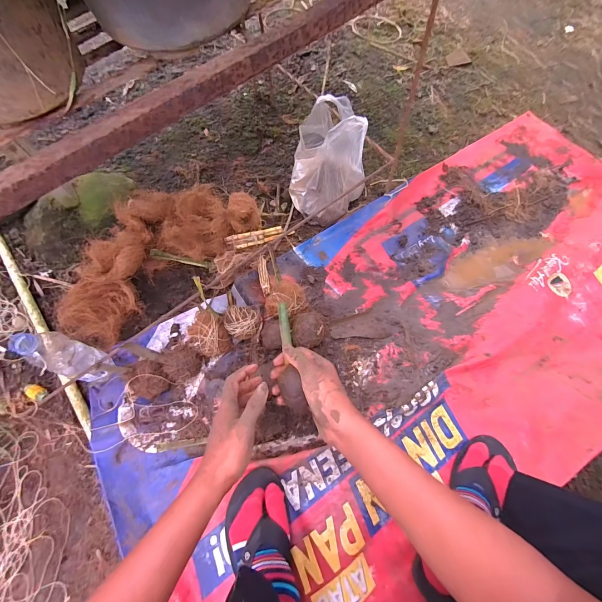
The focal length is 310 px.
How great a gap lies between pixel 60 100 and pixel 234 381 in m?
0.371

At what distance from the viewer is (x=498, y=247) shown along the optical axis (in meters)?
0.796

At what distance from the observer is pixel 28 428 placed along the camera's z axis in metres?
0.664

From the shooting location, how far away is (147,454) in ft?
2.038

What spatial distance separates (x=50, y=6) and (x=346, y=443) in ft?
1.698

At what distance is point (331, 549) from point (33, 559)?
55.8 cm

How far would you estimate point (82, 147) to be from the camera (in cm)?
29.2

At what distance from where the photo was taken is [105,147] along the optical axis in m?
0.306

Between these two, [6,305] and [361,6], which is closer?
[361,6]

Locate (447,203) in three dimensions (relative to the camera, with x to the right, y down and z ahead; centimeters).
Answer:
(39.6, -26.3, 84.5)

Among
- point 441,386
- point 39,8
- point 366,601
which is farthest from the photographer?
point 441,386

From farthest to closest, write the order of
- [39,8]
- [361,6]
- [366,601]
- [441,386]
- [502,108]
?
[502,108]
[441,386]
[366,601]
[361,6]
[39,8]

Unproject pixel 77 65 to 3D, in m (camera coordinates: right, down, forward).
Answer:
(-0.224, -0.236, 0.312)

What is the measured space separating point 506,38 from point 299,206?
3.619ft

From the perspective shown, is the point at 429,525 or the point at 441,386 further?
the point at 441,386

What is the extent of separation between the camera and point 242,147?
3.049 feet

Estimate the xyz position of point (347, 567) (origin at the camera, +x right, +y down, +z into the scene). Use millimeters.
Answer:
(79, 453, 529)

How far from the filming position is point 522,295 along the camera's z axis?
0.722 m

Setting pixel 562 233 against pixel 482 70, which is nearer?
pixel 562 233

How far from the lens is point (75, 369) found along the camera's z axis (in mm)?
622

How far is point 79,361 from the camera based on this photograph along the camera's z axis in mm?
616

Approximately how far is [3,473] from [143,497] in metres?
0.318

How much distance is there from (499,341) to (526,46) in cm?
117.5
